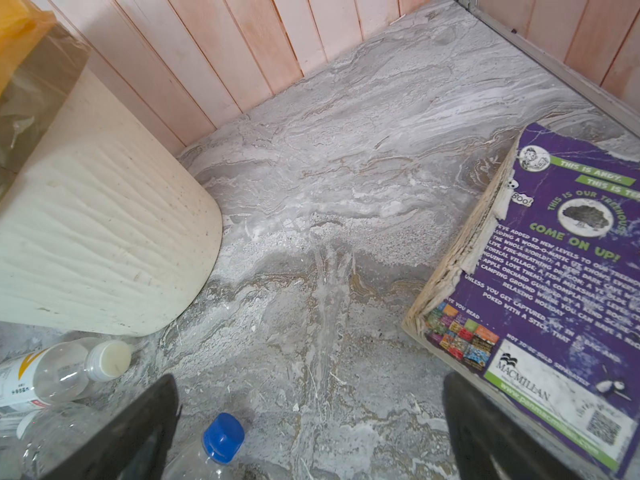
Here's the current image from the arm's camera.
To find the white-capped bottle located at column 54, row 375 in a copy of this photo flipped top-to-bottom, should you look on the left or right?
left

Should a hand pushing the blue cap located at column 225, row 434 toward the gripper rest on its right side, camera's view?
no

